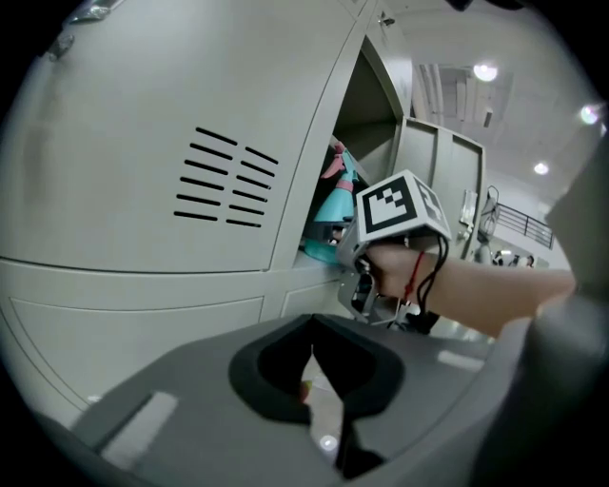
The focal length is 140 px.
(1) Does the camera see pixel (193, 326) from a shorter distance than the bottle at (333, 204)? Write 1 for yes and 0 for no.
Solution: 1
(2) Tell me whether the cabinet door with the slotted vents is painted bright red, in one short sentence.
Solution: No, the door is a pale grey colour.
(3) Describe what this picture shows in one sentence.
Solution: A wide-angle view from a gripper shows a pale metal cabinet with an open compartment, where a person's arm with a marker-covered device reaches toward a blue and pink spray bottle.
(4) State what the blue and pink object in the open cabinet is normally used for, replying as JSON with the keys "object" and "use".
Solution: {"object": "spray bottle", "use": "spraying liquid such as water or cleaner"}
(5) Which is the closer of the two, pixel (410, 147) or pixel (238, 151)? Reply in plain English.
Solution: pixel (238, 151)
